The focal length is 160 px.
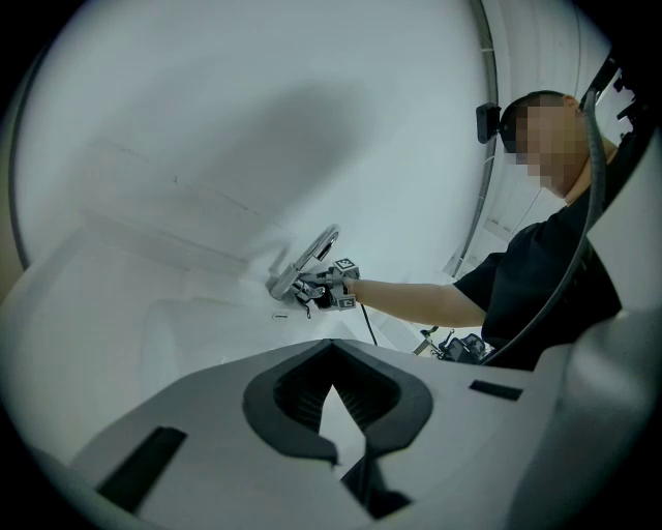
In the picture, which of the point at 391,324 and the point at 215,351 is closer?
the point at 215,351

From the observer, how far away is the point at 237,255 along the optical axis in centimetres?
36.2

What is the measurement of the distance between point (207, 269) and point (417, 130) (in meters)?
0.844

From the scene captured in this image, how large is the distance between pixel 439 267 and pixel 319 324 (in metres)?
2.288

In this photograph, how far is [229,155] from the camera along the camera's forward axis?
0.238 metres

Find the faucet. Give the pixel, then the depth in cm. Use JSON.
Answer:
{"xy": [287, 281], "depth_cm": 41.5}

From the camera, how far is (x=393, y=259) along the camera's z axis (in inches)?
35.83

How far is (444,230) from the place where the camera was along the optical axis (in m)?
1.294

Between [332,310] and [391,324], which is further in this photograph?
[391,324]

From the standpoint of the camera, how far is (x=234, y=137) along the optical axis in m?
0.223

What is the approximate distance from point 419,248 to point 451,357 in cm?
151.3

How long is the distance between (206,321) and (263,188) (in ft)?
1.012

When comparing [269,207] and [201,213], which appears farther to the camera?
[269,207]

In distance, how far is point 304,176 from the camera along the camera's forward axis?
13.94 inches

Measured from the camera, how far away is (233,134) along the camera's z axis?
8.60 inches

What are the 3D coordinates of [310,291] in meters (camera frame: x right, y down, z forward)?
(-0.063, 0.087, 0.473)

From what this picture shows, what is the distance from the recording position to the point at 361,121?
337 mm

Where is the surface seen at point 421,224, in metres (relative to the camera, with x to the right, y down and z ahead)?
(0.573, -0.248, 0.897)
